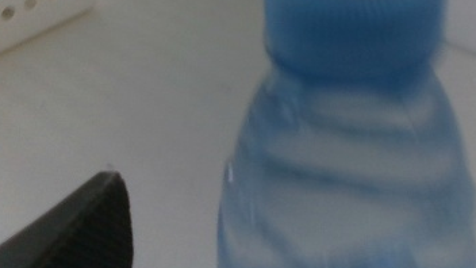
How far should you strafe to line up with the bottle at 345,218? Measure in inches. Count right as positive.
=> 0.8
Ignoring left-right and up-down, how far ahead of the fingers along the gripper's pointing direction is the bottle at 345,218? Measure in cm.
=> 12.5
